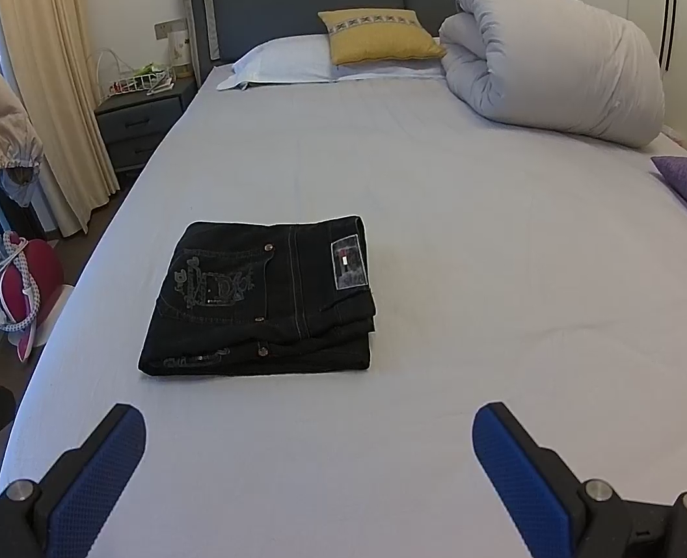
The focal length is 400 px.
[request] please estimate depth for the spot at (210, 72)
[reply] around 62.7 inches
[request] Say which is nearer to the lens: the spot at (305, 358) or the spot at (12, 56).
[reply] the spot at (305, 358)
[request] what is distance of the spot at (18, 453) to the camera
[reply] around 11.7 inches
[request] At what distance from the camera does the spot at (404, 23) appear?
[reply] around 51.2 inches
